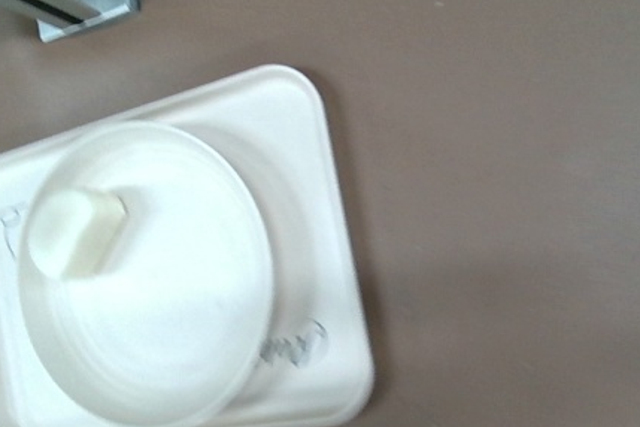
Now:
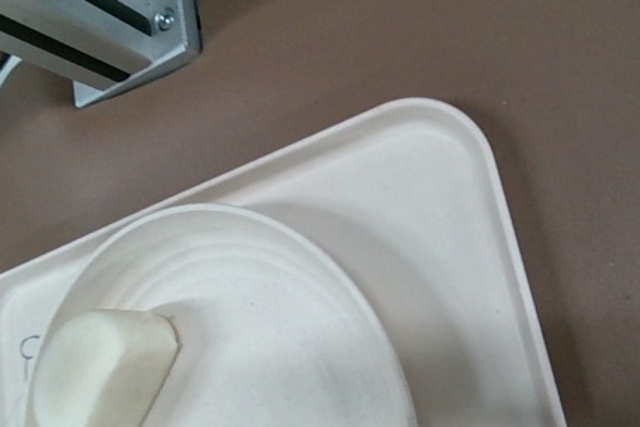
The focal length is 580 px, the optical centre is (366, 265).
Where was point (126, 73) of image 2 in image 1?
[80, 20]
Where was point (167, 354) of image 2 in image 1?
[119, 219]
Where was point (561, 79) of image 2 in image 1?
[365, 62]
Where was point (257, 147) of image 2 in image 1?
[180, 84]
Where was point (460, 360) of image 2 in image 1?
[299, 224]
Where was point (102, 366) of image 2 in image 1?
[77, 224]
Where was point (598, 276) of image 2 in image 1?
[375, 179]
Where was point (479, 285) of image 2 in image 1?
[312, 181]
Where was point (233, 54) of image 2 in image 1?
[163, 15]
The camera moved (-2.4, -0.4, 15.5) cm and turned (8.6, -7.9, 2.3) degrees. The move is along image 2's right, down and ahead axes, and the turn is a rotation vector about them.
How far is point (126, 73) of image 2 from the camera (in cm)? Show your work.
Same point in image 1: (80, 20)
Lens distortion: small
With the camera's turn undone = (80, 20) rotated by (-8.6, 7.9, -2.3) degrees = (177, 136)
Parallax in y = 136 - 73 = 63 px
Pixels from centre = 136 - 265 = -129 px
Depth = (focal length * move down - pixels from centre * move ahead) / parallax = (580 * (-0.4) - (-129) * 15.5) / 63 = (-232 - (-1999.5)) / 63 = 1767.5 / 63 = 28.1 cm
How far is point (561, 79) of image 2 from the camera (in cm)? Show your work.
Same point in image 1: (365, 62)
Lens distortion: small
With the camera's turn undone = (365, 62) rotated by (-8.6, 7.9, -2.3) degrees = (438, 153)
Parallax in x = 438 - 561 = -123 px
Pixels from centre = 438 - 366 = 72 px
Depth = (focal length * move right - pixels from centre * move ahead) / parallax = (580 * (-2.4) - 72 * 15.5) / (-123) = (-1392 - 1116) / (-123) = -2508 / (-123) = 20.4 cm
